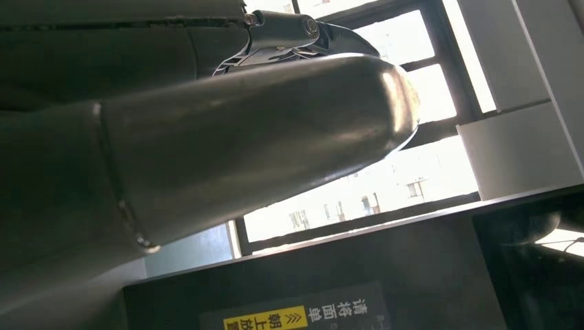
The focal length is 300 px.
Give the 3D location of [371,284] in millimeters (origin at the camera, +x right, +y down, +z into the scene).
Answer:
(80, 122, 306)

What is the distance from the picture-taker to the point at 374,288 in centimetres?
30.5

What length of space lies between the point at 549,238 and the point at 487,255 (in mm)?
59

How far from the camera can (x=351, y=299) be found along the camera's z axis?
30.8 cm

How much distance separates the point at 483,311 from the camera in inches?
11.15

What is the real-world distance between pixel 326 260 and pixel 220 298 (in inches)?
5.11

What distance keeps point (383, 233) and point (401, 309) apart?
0.077 m

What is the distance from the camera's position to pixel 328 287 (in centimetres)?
31.5

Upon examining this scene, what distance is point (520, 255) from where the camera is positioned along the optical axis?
0.931ft

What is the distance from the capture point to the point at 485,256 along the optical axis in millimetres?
289

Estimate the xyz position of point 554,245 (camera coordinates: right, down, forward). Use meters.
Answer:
(0.248, 0.074, 0.280)

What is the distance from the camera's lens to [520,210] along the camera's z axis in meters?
0.289

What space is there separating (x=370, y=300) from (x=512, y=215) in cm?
16.4

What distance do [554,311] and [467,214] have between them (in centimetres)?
11.1

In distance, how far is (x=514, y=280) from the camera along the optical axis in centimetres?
28.2

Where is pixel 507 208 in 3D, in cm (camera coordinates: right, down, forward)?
(21.1, 4.1, 29.1)

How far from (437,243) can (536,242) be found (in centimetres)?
8.9

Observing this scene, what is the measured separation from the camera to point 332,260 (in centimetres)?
31.7
